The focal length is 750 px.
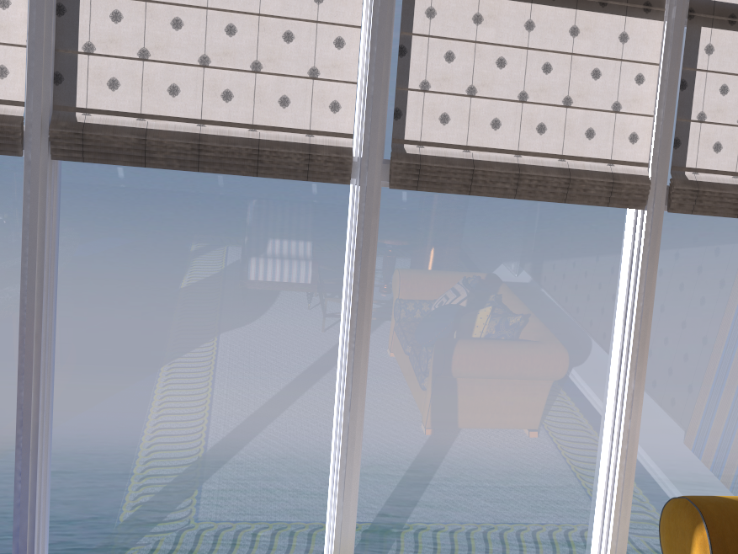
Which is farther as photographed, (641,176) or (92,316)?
(92,316)

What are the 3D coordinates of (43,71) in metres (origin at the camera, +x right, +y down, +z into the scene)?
(-1.43, -0.90, 3.32)

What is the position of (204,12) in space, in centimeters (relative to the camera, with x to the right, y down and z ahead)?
(-75, -120, 344)

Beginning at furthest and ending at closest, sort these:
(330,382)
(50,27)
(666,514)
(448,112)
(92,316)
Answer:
(330,382) > (92,316) > (448,112) > (50,27) > (666,514)

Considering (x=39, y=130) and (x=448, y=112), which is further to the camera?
(x=448, y=112)

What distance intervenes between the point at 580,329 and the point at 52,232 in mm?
24880

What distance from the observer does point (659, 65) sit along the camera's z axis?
3841 millimetres

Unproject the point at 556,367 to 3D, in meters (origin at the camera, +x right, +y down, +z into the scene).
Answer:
(6.65, 3.21, 26.30)

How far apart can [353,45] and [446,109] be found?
0.54 m

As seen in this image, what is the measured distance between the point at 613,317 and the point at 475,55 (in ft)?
80.6

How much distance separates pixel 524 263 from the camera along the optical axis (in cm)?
2708

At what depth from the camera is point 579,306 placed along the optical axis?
2671cm

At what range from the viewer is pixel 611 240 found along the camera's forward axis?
27268 mm

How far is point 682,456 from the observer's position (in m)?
25.9

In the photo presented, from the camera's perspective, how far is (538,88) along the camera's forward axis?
3.73 metres

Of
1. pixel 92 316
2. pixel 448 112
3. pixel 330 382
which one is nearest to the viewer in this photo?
pixel 448 112

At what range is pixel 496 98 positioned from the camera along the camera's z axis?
3696 mm

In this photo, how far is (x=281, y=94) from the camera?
11.6ft

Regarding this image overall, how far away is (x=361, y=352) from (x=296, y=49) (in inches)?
57.7

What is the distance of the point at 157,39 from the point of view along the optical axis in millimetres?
3412

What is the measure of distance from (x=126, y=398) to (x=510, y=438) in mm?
12921

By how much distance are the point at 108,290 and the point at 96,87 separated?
71.1 ft
